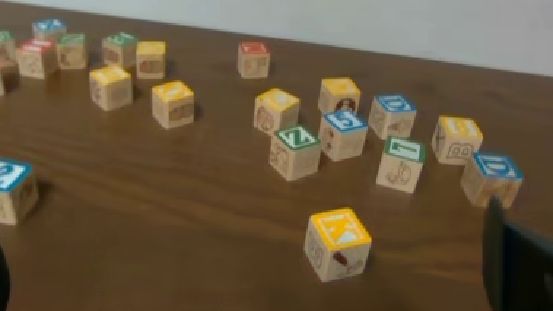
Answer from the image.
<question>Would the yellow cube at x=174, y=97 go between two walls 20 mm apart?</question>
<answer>No</answer>
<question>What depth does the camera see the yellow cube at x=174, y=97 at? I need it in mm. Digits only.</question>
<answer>423</answer>
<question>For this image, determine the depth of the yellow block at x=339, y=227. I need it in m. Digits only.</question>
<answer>0.299</answer>
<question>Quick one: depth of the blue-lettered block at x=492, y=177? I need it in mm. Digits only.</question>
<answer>353</answer>
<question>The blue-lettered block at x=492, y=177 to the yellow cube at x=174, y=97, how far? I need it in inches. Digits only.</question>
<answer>10.4</answer>
